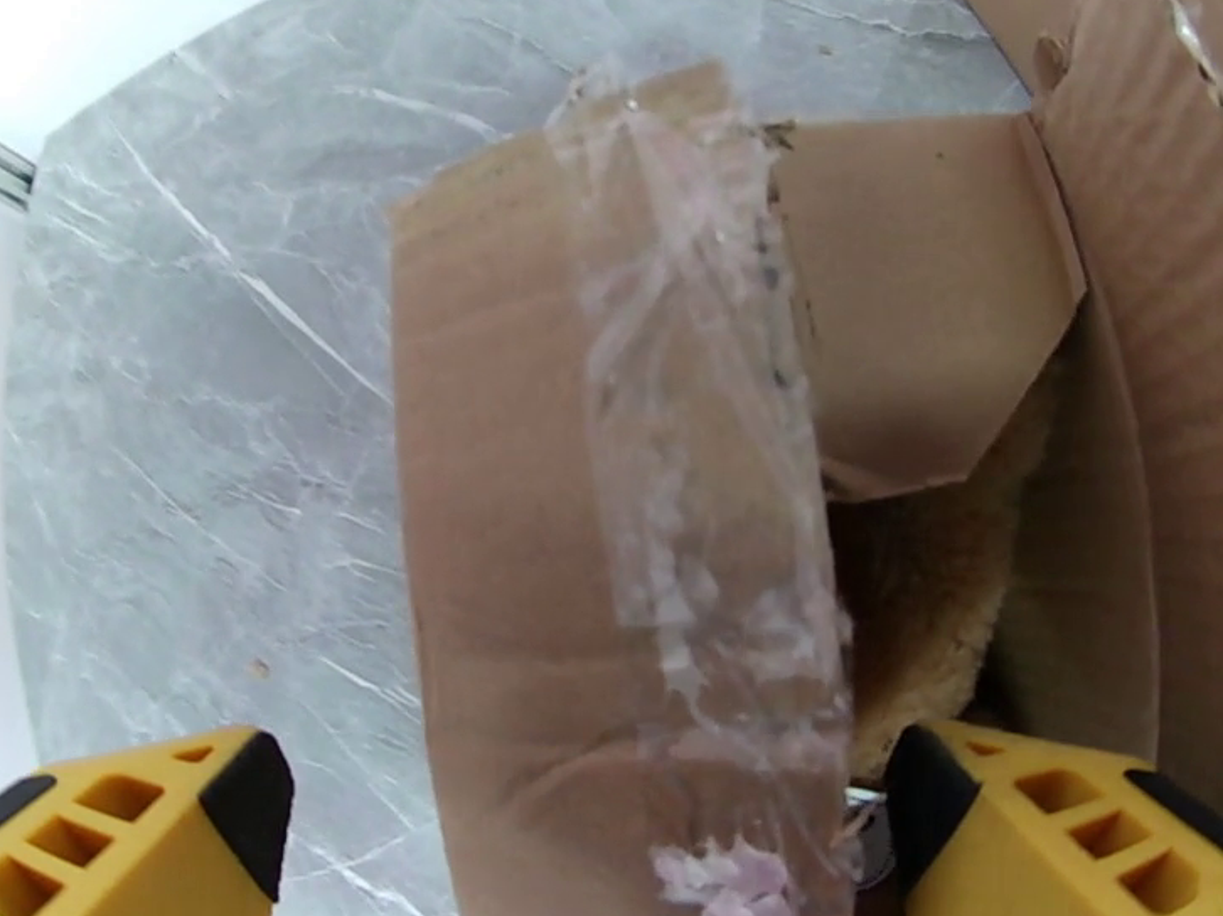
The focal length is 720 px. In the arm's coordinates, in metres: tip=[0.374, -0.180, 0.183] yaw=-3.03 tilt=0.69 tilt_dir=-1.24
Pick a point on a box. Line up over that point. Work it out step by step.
Box: at (1094, 233)
Where the gripper would land: (613, 766)
Error right in the picture ≈ 0.084 m
Error up in the picture ≈ 0.081 m
Picture right, in the arm's axes = (cos(yaw), sin(yaw)) = (cos(-3.03), sin(-3.03)) = (-0.994, -0.111)
Picture up, in the arm's axes = (-sin(yaw), cos(yaw)) = (0.111, -0.994)
Move = error right * picture right + error up * picture up = 0.084 * (-0.994, -0.111) + 0.081 * (0.111, -0.994) = (-0.075, -0.090) m
New position = tip + move = (0.374, -0.180) + (-0.075, -0.090) = (0.299, -0.270) m
Distance to move = sqrt((-0.075)^2 + (-0.090)^2) = 0.117 m
Lined up to begin with (within 0.02 m)? 0.117 >= 0.02, so no
